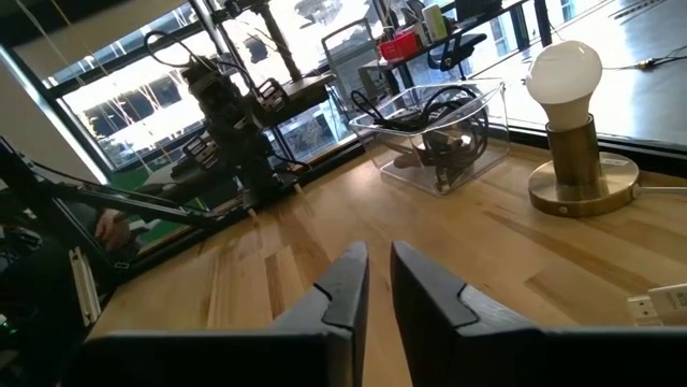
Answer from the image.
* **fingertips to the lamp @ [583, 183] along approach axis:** 225 mm
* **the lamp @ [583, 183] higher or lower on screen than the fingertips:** higher
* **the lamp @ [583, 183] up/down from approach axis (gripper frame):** 52 mm down
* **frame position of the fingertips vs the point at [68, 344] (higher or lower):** higher
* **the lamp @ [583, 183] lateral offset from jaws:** 217 mm to the right
